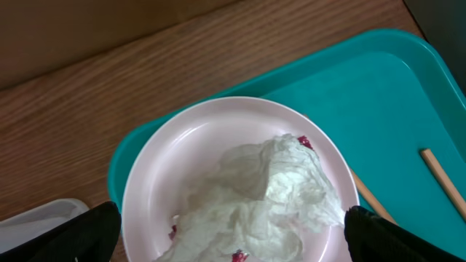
> Tell me the sideways offset of the white tissue relative to the end effector.
Maybe 2 cm to the right.
> From the wrist camera view, how far is the white plate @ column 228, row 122 from the fingertips?
Distance is 12 cm.
> Along the gripper's pointing direction, how far is the fingertip plane from the white tissue?
Still 5 cm.
